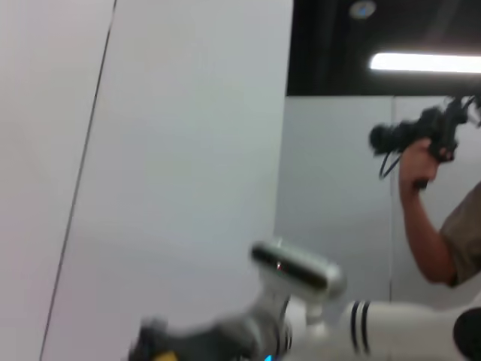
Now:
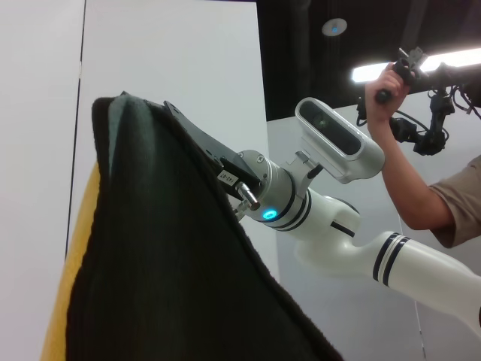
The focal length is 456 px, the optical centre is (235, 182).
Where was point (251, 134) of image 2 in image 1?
[270, 120]
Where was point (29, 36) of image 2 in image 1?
out of view
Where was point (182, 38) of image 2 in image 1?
[216, 14]
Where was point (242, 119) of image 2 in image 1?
[263, 104]
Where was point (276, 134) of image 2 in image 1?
[290, 116]
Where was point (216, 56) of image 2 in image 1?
[246, 36]
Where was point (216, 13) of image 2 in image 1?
out of view
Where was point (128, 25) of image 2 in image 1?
out of view
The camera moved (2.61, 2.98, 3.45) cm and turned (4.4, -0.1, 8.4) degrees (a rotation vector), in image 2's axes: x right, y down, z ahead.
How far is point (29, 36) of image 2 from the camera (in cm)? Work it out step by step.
Same point in image 1: out of view, so can't triangulate
Estimated depth ≈ 74.8 cm
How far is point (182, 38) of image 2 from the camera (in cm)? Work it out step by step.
Same point in image 1: (216, 14)
Lens distortion: small
Corrected for the turn = (216, 14) rotated by (-4.4, 0.1, -8.4) degrees = (196, 57)
Parallax in y = 57 − 38 = 19 px
Pixels from centre = 57 − 182 = -125 px
Depth = (focal length × move down − pixels from centre × move ahead) / parallax = (456 × 2.98 − (-125) × 3.45) / 19 = (1358.88 − (-431.25)) / 19 = 1790.13 / 19 = 94.2 cm
